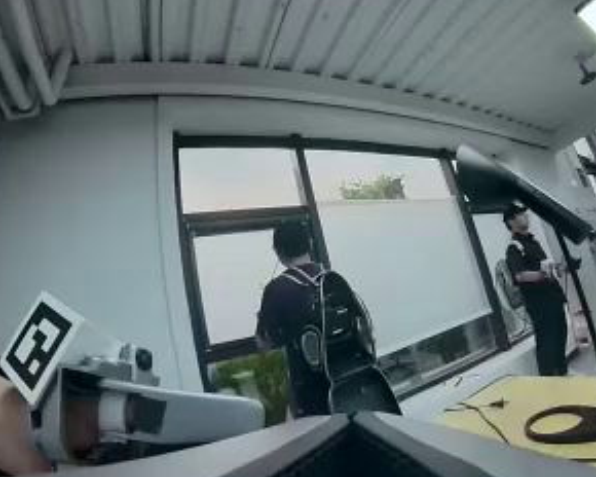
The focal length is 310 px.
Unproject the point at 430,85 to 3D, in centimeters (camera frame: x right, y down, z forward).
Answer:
(116.7, -143.5, 257.7)

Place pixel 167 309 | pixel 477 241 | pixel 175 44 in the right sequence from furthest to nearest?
1. pixel 477 241
2. pixel 175 44
3. pixel 167 309

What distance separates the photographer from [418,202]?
278.5cm

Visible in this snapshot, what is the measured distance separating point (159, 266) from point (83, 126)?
108.9cm

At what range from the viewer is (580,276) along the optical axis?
2.410 meters

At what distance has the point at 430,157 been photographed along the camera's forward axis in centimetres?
307.0

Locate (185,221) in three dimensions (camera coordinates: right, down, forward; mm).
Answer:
(-747, -121, 2080)

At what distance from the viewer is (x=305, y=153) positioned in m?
2.613

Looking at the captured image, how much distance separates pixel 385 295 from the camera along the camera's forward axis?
2.346 m

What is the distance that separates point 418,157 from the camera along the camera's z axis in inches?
118.91

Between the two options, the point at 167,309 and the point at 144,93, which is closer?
the point at 167,309

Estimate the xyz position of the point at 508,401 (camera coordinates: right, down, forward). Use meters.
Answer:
(0.560, 0.441, 0.657)

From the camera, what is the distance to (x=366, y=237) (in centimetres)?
248.6

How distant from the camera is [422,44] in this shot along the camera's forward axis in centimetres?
210.6

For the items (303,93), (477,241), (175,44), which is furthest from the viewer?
(477,241)

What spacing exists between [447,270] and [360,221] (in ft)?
3.094

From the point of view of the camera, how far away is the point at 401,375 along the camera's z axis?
7.215ft

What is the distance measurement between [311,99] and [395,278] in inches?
61.41

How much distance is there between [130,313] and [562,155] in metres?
5.601

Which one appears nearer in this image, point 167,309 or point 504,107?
point 167,309

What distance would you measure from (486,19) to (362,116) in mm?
1244

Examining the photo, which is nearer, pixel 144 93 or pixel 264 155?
pixel 144 93

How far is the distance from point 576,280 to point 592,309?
3.113m
